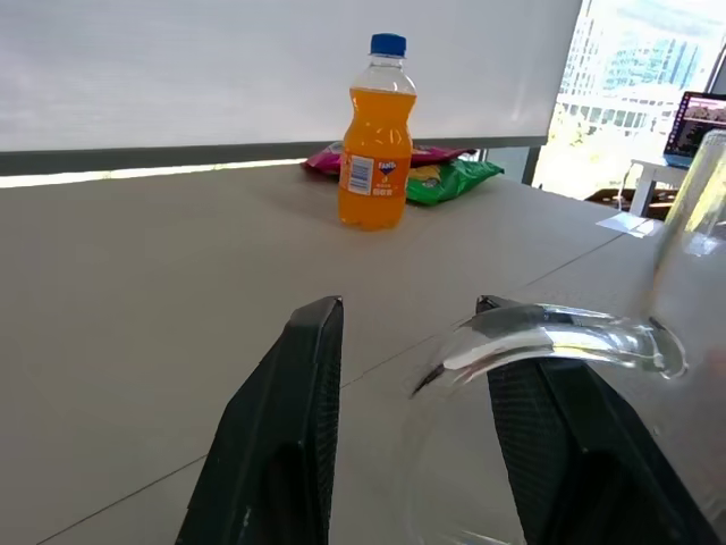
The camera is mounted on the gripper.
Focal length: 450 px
Tell me the distance from the camera to point x=135, y=517. In millimeters, please.

139

What is the distance between the camera and point x=149, y=474? In millimeters, please.

155

How much farther from the viewer is point x=450, y=152 than point x=565, y=266? In millimeters, please.

191

Give me the range from the camera to point x=635, y=166. In millimeters, please.

1284

